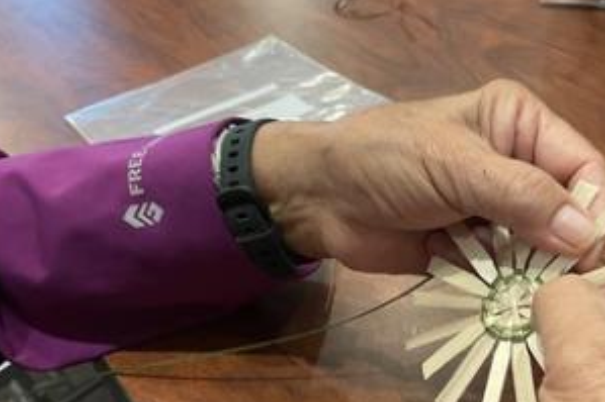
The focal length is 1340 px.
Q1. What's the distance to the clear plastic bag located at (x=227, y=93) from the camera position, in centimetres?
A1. 89.3 centimetres

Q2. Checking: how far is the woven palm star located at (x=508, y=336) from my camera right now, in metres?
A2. 0.656 metres

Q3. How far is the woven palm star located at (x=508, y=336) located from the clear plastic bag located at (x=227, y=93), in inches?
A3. 13.1 inches

